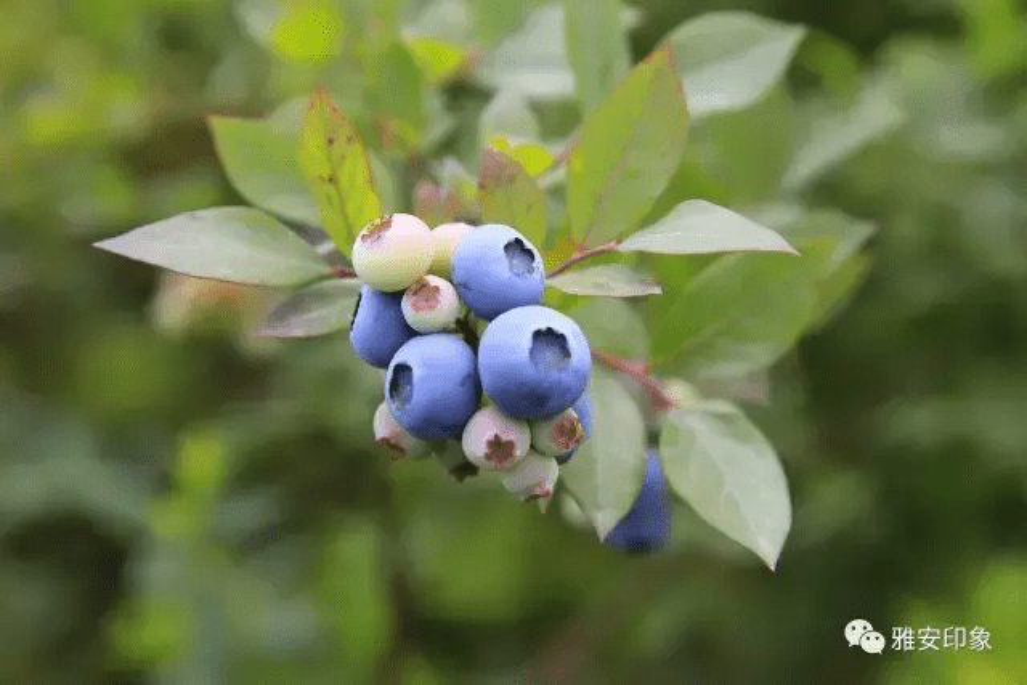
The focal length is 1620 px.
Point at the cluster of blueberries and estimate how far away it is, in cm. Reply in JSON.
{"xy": [475, 368], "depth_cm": 22.1}
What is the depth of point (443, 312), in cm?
21.8
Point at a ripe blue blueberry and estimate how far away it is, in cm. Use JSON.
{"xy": [533, 361], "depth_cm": 20.9}
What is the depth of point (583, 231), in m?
0.247
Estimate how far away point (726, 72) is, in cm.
30.0
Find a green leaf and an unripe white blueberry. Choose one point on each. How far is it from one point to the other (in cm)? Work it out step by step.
Green leaf: pixel (223, 247), depth ≈ 23.9 cm
Unripe white blueberry: pixel (393, 252), depth ≈ 21.7 cm
Offset in the image plane ≈ 2.7 cm
Depth offset = 23.9 - 21.7 = 2.2 cm
Distance = √(offset in the image plane² + depth offset²) = √(2.7² + 2.2²) = 3.5 cm
